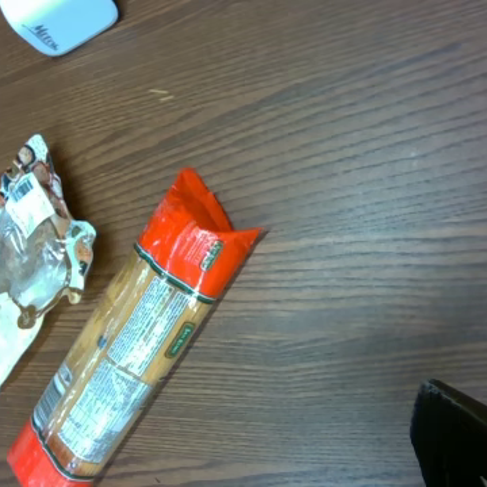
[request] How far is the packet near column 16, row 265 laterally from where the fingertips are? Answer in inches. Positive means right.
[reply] -7
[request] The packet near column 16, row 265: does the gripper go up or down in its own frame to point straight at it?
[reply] down
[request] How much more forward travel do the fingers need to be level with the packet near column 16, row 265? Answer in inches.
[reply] 11
